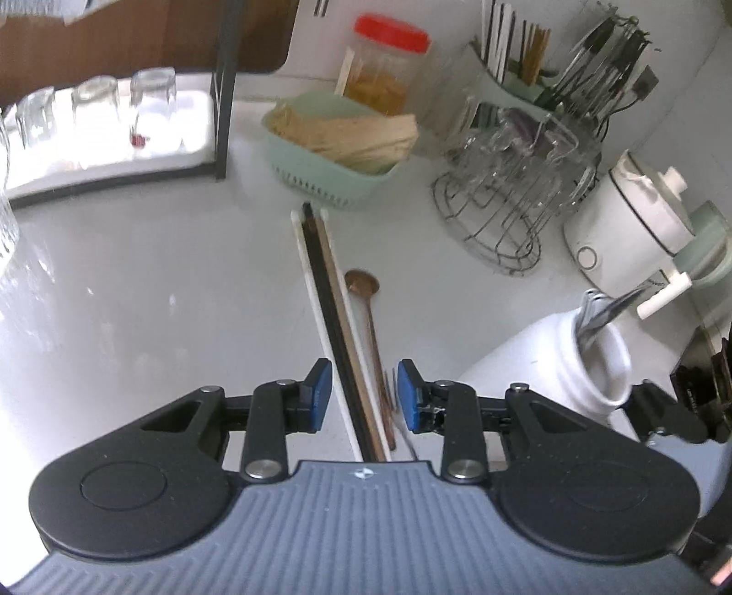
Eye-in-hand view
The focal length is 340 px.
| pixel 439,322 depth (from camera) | 308 mm |
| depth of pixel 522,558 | 36 mm |
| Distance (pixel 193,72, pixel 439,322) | 357 mm |
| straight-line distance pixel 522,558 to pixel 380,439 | 205 mm |
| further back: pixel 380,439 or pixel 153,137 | Pixel 153,137 |
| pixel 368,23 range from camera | 303 mm |
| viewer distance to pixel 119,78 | 232 mm |
